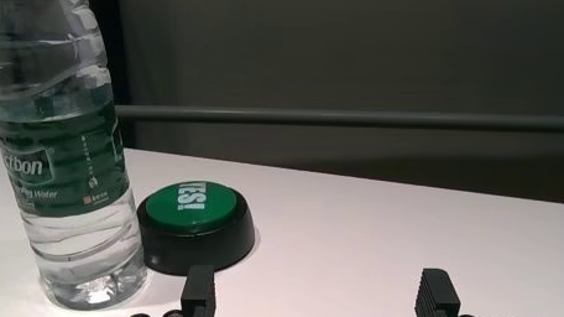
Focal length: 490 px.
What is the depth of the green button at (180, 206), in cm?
34.7
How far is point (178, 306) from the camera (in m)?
0.305
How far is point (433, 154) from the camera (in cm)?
94.7
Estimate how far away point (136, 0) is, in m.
0.886
